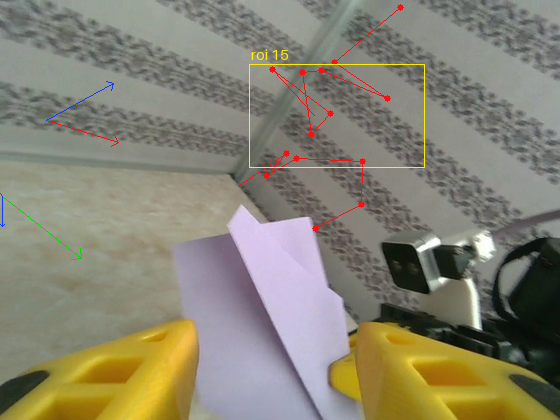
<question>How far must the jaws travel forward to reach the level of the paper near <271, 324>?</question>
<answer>Around 9.3 cm to go.</answer>
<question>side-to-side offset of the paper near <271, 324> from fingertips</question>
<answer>About 0.3 cm to the left.</answer>
